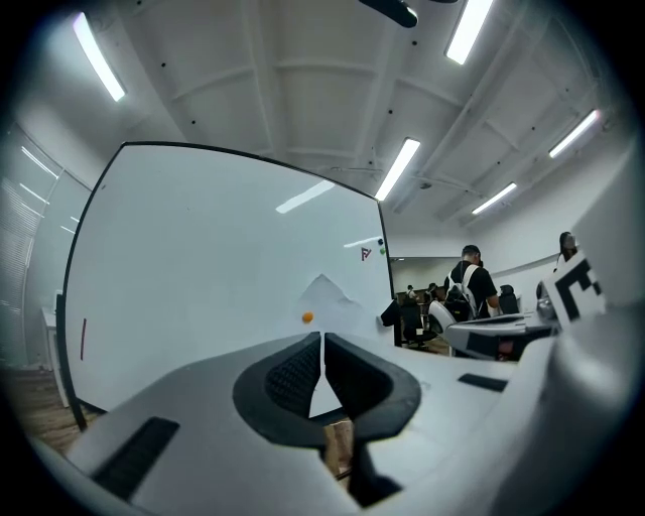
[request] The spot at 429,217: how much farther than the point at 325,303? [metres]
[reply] 3.70 metres
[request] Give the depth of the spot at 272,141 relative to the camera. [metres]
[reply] 2.22 metres
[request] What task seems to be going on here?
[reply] Possibly something at the whiteboard
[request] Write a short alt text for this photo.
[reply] A wide-angle view past a black gripper toward a large whiteboard, with people in the room behind.
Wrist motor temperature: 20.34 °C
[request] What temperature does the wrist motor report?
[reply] 20.34 °C
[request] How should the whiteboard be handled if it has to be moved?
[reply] Hold it by its dark frame and move it slowly so it doesn't tip.
